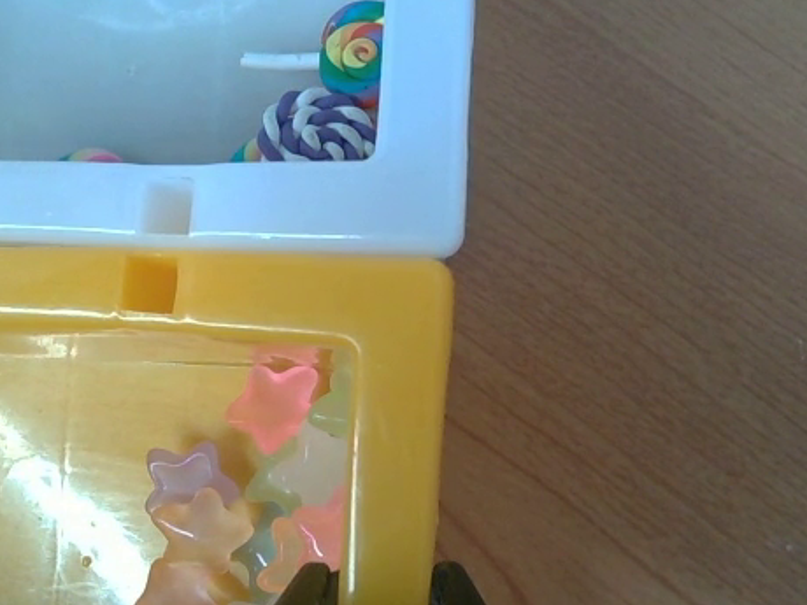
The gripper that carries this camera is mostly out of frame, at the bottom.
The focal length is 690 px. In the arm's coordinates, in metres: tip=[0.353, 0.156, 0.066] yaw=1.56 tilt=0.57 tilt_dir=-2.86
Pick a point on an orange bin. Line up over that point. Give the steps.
Orange bin: at (397, 430)
Spot straight below the gripper: (384, 601)
Offset right in the picture ≈ 0.006 m
Offset up in the picture ≈ 0.024 m
Picture right, in the arm's axes = (cos(yaw), sin(yaw)) = (cos(1.56), sin(1.56)) = (0.011, 1.000)
Picture up, in the arm's axes = (-sin(yaw), cos(yaw)) = (-1.000, 0.011)
Move = offset right * picture right + offset up * picture up = 0.006 * (0.011, 1.000) + 0.024 * (-1.000, 0.011) = (-0.024, 0.006) m
New position = tip + move = (0.353, 0.156) + (-0.024, 0.006) = (0.329, 0.162) m
Length of the move = sqrt((-0.024)^2 + 0.006^2) = 0.025 m
Already lined up (within 0.02 m)? 0.025 >= 0.02, so no
